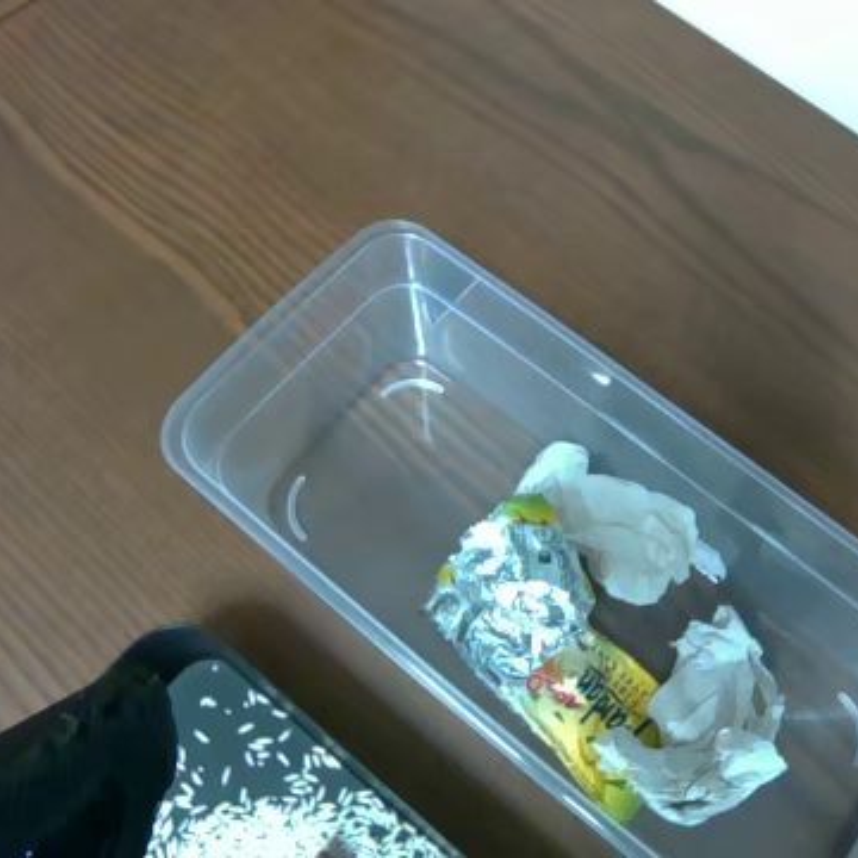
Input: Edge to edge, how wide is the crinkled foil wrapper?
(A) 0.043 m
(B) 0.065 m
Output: (B) 0.065 m
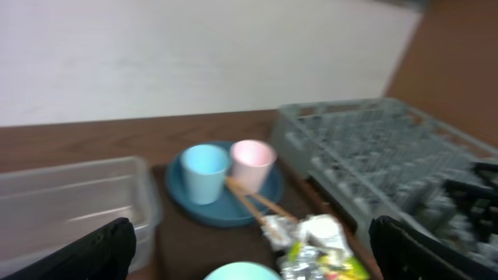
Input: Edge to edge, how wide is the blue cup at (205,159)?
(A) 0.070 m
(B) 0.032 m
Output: (A) 0.070 m
